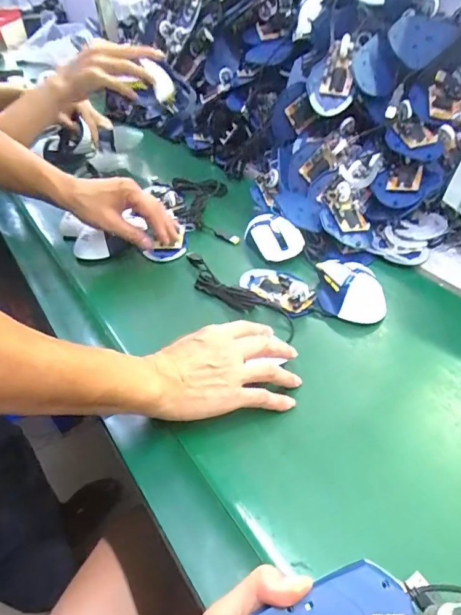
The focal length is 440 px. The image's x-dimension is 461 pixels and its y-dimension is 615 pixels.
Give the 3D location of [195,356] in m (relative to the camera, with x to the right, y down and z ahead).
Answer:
(-0.034, 0.049, 0.425)

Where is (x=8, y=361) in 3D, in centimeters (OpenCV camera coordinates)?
(-14.3, 3.6, 28.7)

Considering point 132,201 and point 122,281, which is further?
point 122,281

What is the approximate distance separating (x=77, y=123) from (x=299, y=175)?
504 mm

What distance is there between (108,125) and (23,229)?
0.987 feet

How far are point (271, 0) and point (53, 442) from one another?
50.13 inches

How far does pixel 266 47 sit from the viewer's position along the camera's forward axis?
95.7cm

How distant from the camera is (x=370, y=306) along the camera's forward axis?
1.802ft

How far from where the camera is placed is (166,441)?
416 millimetres

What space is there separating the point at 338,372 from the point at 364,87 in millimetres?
499

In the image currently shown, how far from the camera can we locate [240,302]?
0.593 m

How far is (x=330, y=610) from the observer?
222 mm

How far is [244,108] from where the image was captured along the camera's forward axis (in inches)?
37.96

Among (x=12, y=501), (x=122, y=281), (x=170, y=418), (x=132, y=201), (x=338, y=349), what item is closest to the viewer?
(x=170, y=418)

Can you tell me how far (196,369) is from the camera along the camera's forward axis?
41.6cm

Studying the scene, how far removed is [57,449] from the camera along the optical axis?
4.418ft

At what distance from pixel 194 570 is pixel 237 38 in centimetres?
107.6

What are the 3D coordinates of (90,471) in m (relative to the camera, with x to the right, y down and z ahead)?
(-0.449, 0.528, 1.378)

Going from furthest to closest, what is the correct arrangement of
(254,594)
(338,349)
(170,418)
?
(338,349) → (170,418) → (254,594)

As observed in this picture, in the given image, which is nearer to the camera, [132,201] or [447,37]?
[132,201]

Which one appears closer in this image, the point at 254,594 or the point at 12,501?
the point at 254,594

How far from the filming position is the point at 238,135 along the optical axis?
97.5cm

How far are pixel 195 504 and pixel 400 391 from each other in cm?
24.5
